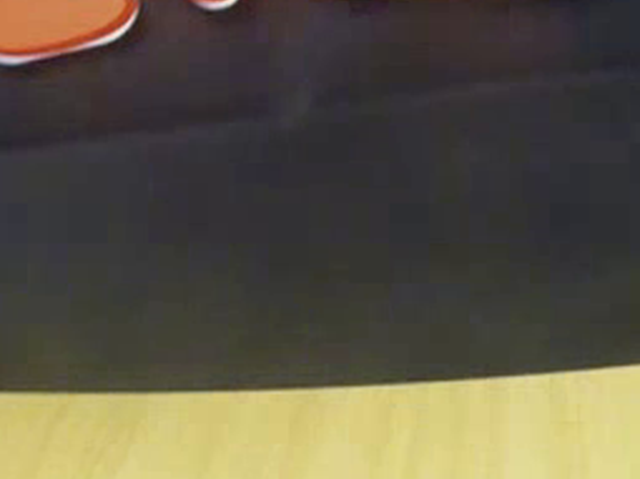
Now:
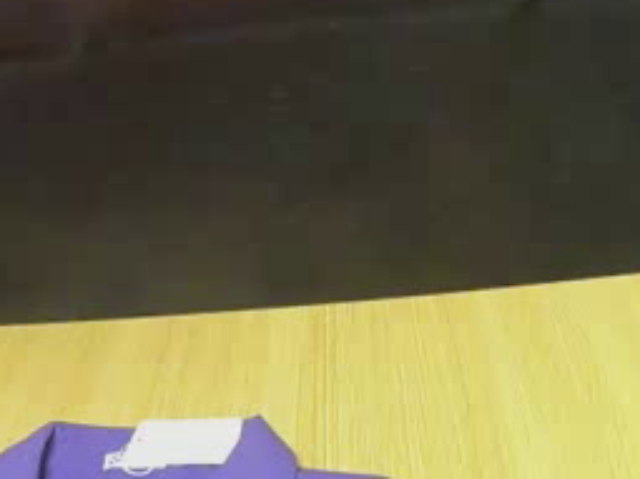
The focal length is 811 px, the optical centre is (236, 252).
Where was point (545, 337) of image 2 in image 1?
out of view
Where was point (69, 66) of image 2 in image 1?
[292, 124]
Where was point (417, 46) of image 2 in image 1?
out of view
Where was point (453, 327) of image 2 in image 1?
out of view
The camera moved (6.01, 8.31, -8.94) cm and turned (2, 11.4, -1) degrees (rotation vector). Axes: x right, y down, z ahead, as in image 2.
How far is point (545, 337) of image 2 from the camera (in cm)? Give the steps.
In image 1: out of view, so can't triangulate
Depth ≈ 63.8 cm
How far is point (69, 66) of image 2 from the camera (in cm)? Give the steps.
In image 1: (292, 124)
Lens distortion: too large to triangulate
Depth ≈ 56.1 cm
